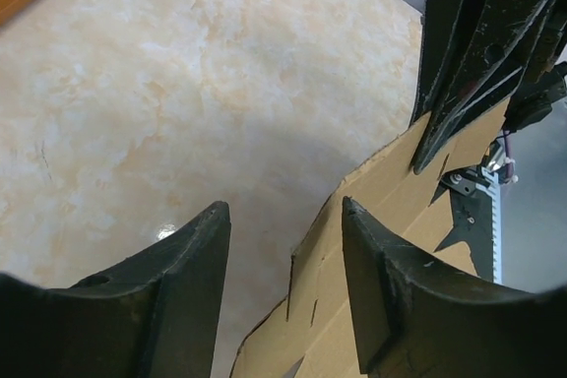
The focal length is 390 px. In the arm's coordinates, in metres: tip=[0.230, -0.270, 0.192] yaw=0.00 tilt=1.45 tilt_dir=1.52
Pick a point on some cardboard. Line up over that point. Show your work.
Cardboard: at (308, 329)
Going straight down, the gripper lands at: (195, 303)
Gap right in the image ~ 0.052 m
Gap up in the image ~ -0.027 m
Image right, in the arm's axes = (cos(yaw), sin(yaw)) = (cos(0.00), sin(0.00)) = (1.000, 0.000)
Image up, in the arm's axes = (-sin(yaw), cos(yaw)) = (0.000, 1.000)
Move = gap right * image right + gap up * image up = 0.052 * (1.000, 0.000) + (-0.027) * (0.000, 1.000) = (0.052, -0.027) m
Target = tip + move = (0.230, -0.270) + (0.052, -0.027) = (0.282, -0.297) m
Distance to move = sqrt(0.052**2 + (-0.027)**2) = 0.059 m
Lined up already (within 0.02 m)? 0.059 >= 0.02, so no
